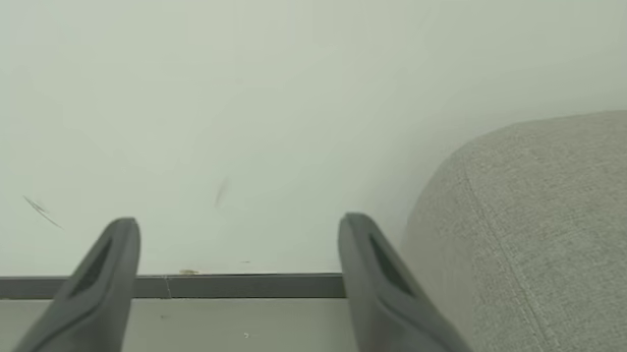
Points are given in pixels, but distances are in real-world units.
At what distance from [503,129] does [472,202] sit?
0.306 ft

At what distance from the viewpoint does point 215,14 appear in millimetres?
491

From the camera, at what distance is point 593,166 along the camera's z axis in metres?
0.347

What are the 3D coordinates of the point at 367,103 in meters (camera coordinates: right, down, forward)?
(0.054, -0.075, 0.549)

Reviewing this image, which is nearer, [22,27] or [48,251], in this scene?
[22,27]

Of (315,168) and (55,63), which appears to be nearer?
(55,63)

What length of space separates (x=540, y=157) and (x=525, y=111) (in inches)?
8.06

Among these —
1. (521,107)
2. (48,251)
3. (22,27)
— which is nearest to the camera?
(22,27)

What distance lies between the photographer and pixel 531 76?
0.539 m

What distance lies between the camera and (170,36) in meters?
0.501

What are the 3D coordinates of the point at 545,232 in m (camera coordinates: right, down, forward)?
(0.128, 0.032, 0.311)

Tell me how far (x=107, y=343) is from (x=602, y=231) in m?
0.287

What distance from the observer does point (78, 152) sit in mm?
575

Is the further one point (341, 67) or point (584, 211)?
point (341, 67)

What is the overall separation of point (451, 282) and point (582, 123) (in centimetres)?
16.1

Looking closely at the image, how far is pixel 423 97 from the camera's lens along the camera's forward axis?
1.795 ft

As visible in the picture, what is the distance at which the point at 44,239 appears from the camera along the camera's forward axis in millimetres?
653

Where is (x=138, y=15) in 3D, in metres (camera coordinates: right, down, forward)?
(-0.171, -0.160, 0.488)

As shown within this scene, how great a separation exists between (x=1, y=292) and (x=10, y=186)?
219mm

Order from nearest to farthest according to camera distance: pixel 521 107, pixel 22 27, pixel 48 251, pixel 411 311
pixel 411 311 → pixel 22 27 → pixel 521 107 → pixel 48 251

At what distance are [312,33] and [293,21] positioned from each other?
0.86 inches

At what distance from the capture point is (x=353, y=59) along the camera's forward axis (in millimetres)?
523

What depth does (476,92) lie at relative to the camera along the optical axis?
54.6cm
